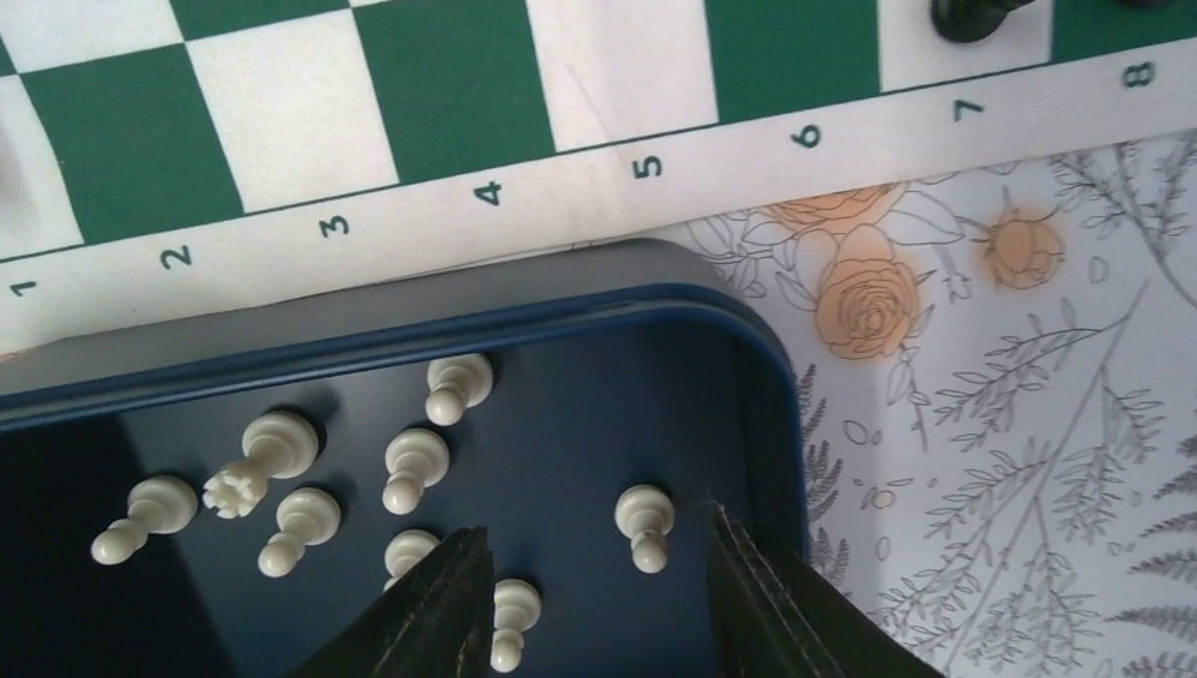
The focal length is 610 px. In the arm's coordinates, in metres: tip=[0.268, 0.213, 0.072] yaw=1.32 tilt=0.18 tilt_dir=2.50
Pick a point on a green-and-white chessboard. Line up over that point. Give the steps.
Green-and-white chessboard: at (267, 151)
Spot straight below the gripper: (599, 409)
Error right in the image ≈ -0.073 m
Error up in the image ≈ 0.065 m
Image right, in the arm's axes = (cos(yaw), sin(yaw)) = (cos(1.32), sin(1.32)) = (0.248, 0.969)
Image up, in the arm's axes = (-sin(yaw), cos(yaw)) = (-0.969, 0.248)
Move = error right · image right + error up · image up = -0.073 · (0.248, 0.969) + 0.065 · (-0.969, 0.248) = (-0.081, -0.055) m
Goal = tip + move = (0.268, 0.213) + (-0.081, -0.055) = (0.187, 0.158) m
Distance to move = √((-0.081)² + (-0.055)²) = 0.098 m
Lined up already (within 0.02 m)? 0.098 ≥ 0.02, so no
